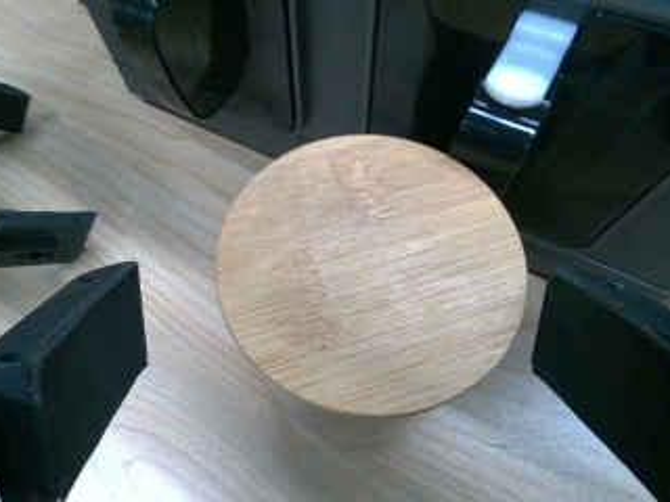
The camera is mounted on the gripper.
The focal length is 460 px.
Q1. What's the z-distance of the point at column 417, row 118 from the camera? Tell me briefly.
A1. Depth: 14.1 centimetres.

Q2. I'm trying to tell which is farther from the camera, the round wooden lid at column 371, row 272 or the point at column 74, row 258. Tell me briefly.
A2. Probably the point at column 74, row 258.

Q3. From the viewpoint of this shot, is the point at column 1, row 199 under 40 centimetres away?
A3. Yes.

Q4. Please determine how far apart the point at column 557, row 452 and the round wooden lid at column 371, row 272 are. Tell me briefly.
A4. About 10.7 centimetres, straight-line.

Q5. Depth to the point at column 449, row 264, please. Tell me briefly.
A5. Maybe 10.2 centimetres.

